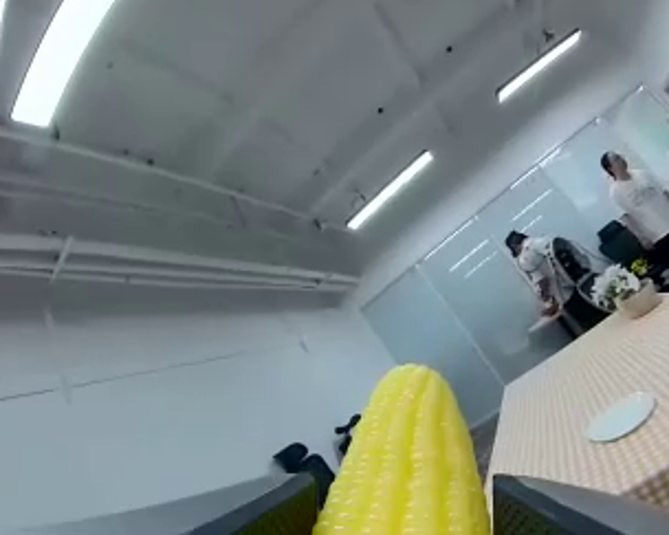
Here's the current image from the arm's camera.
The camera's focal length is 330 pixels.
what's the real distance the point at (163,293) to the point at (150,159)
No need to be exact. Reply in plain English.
Estimated: 1.2 m.

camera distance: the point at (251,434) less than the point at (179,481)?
No.

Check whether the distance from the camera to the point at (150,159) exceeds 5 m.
No.

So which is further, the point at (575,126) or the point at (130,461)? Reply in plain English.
That would be the point at (575,126).

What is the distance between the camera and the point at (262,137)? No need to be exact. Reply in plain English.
Close to 3.3 m.

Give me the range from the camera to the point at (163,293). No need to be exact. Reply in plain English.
I'd estimate 3.0 m.

